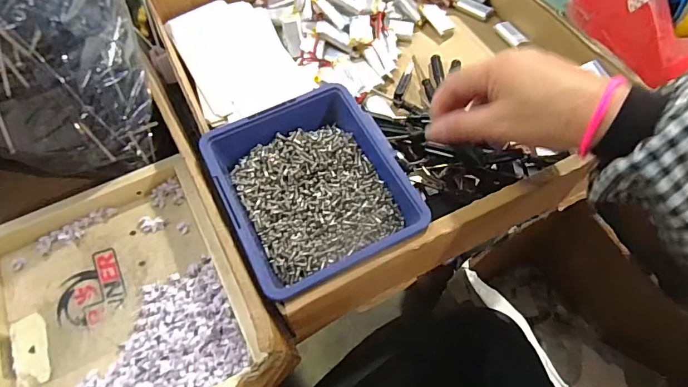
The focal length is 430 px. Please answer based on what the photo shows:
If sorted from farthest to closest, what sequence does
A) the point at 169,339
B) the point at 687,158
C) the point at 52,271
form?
the point at 52,271 → the point at 169,339 → the point at 687,158

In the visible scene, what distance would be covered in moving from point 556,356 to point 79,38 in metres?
0.94

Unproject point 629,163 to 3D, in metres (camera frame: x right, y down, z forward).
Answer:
(0.145, -0.015, 0.218)

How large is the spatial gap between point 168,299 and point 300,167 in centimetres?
13.7

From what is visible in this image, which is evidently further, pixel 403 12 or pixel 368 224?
pixel 403 12

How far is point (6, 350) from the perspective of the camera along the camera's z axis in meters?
0.30

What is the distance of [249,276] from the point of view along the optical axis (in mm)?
276

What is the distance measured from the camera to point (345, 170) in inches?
13.15

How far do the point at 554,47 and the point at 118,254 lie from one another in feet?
1.43

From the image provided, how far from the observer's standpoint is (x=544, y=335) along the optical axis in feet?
3.00

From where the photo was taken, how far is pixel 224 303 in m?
0.30

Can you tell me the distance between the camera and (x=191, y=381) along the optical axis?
0.28m

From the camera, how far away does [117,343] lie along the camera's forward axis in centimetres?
30.1

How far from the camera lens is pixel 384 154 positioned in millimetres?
315

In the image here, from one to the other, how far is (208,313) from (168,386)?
0.05 meters

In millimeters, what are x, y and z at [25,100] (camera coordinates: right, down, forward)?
(-212, -62, 287)

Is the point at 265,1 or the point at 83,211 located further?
the point at 265,1

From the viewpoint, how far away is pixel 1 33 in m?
0.25

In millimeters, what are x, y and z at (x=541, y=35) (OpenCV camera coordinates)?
(198, -158, 431)

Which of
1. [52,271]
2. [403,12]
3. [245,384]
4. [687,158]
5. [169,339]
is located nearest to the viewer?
[687,158]

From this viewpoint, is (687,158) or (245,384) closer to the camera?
(687,158)

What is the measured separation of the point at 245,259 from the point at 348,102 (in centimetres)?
14.1

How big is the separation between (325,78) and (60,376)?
0.31m
